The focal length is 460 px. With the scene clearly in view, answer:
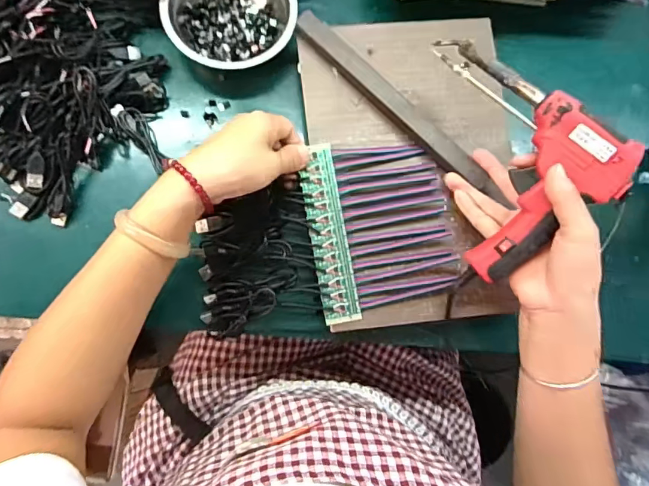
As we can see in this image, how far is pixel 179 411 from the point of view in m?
0.493

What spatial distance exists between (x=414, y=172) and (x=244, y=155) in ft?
0.562

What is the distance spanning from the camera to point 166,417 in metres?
0.502

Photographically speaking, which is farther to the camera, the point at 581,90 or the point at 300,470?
the point at 581,90

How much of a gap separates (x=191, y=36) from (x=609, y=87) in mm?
452

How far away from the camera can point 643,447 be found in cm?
74.4

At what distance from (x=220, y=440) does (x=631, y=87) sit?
560 mm

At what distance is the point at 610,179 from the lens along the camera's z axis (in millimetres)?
346

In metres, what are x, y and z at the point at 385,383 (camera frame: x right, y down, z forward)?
(0.075, 0.173, 0.564)

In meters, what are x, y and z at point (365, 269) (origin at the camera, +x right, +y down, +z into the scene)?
(0.039, 0.025, 0.432)

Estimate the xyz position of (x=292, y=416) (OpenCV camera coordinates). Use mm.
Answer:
(-26, 142, 375)

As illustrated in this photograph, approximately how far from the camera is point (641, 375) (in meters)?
0.802

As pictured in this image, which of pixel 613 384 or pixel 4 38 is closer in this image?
pixel 4 38

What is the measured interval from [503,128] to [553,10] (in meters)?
0.185

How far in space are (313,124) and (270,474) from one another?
1.021ft

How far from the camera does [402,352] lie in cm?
56.8

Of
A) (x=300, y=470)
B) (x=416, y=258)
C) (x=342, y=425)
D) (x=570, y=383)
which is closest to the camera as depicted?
(x=300, y=470)

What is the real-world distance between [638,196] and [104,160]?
1.830 ft

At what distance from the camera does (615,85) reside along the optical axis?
1.661 feet

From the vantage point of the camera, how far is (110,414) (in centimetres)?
104.1

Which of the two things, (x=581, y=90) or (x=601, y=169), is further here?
(x=581, y=90)

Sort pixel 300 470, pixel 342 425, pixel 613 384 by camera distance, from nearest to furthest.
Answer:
1. pixel 300 470
2. pixel 342 425
3. pixel 613 384

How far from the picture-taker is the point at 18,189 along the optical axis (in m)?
0.427
